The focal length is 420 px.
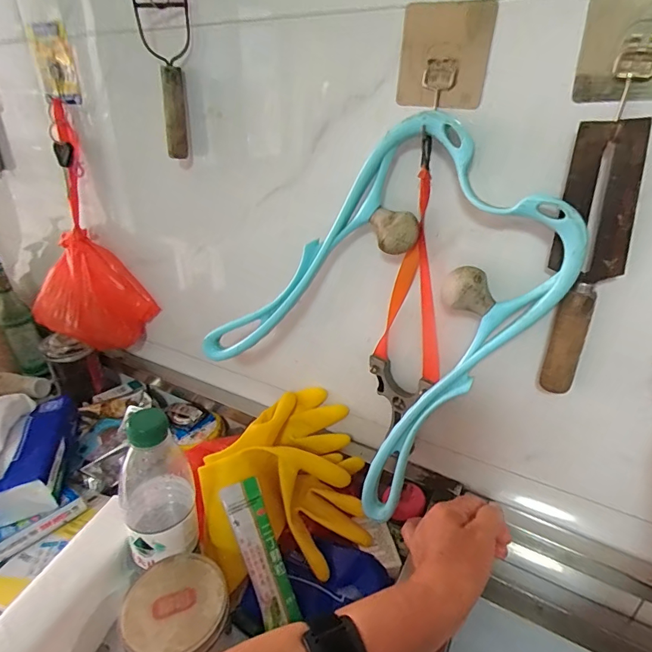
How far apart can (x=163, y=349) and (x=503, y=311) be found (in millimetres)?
530

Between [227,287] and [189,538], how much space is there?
2.099 feet

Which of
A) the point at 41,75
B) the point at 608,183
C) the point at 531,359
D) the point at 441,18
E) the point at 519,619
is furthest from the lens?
the point at 41,75

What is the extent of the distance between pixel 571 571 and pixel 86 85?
0.871 meters

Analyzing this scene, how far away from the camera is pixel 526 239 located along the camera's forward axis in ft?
1.112

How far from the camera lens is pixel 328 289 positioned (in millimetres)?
470

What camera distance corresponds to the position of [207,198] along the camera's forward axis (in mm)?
794

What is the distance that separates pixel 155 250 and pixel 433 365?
1.999 ft

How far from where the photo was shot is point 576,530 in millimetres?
438

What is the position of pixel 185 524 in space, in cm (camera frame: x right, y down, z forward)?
(-12.9, 18.1, 38.8)

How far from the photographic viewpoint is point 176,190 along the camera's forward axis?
76.2cm

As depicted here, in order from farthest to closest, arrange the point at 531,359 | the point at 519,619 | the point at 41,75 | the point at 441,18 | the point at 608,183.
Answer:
the point at 41,75 > the point at 519,619 > the point at 531,359 > the point at 441,18 > the point at 608,183

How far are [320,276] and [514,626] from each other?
408 millimetres

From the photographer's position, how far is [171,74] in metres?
0.425

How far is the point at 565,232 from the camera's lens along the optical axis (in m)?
0.301

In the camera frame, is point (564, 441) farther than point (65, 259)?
No

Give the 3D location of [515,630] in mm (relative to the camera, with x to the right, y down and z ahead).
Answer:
(189, 304, 424)

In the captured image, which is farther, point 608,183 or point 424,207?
point 424,207

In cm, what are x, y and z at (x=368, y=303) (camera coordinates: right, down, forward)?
(4.9, -2.6, 49.1)

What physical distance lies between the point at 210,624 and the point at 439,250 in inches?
14.50

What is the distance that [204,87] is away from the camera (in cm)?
46.6

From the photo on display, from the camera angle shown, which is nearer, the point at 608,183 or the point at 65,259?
the point at 608,183

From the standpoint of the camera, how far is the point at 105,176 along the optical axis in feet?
2.008
